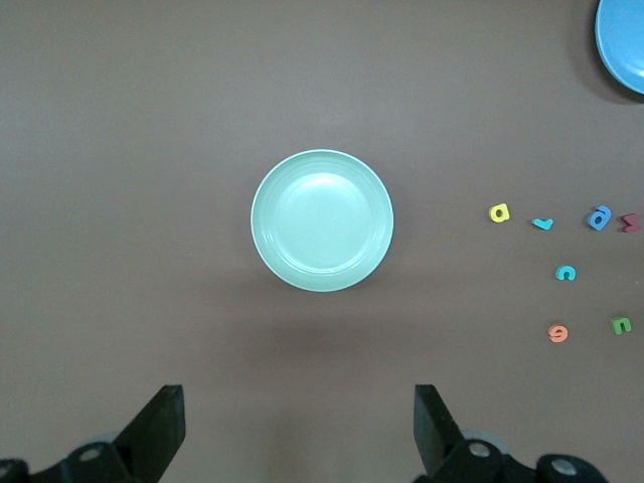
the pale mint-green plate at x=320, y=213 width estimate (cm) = 19.7
